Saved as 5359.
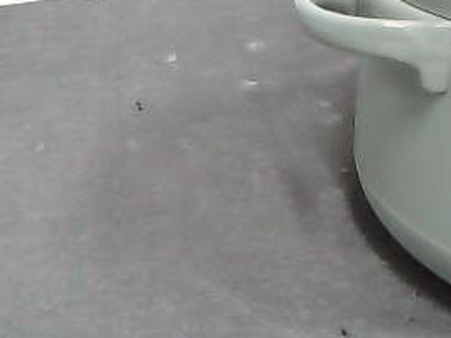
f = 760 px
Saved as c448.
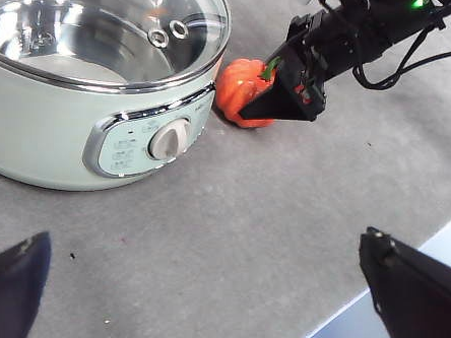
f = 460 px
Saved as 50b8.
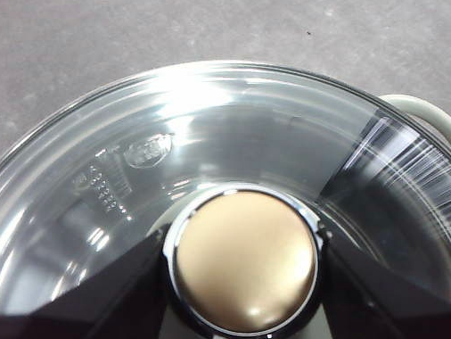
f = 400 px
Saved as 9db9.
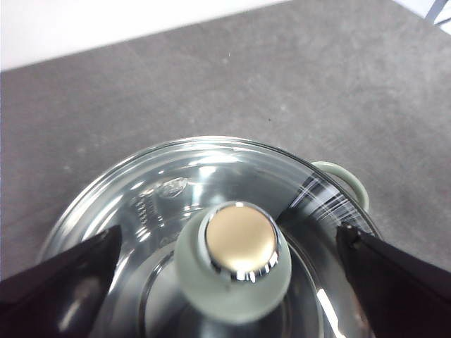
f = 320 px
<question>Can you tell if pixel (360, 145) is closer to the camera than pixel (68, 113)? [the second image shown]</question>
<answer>no</answer>
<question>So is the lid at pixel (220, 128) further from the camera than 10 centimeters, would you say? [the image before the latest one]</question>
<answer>yes</answer>
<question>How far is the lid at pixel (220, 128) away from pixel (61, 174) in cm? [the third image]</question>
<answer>7.6</answer>
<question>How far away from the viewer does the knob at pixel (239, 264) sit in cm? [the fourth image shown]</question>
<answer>17.0</answer>
